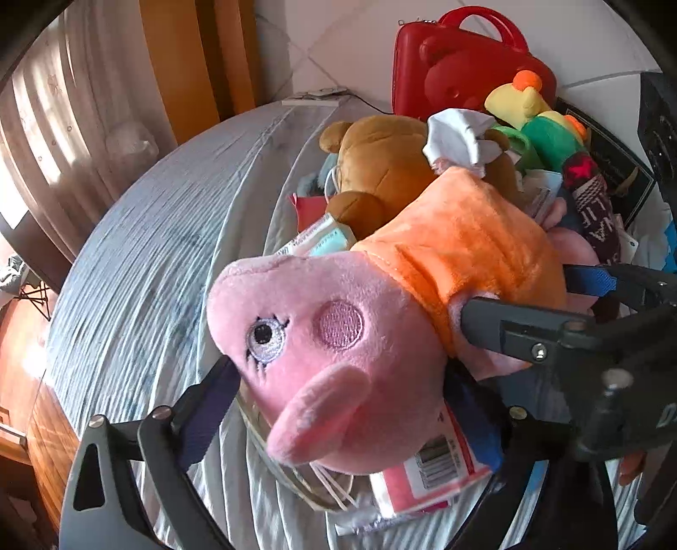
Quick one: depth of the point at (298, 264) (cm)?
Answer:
9.2
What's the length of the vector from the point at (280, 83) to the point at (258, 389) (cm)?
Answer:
83.0
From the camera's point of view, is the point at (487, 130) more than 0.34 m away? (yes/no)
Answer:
No.
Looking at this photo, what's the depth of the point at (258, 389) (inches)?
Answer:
3.3
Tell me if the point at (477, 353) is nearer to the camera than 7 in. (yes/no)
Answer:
Yes.
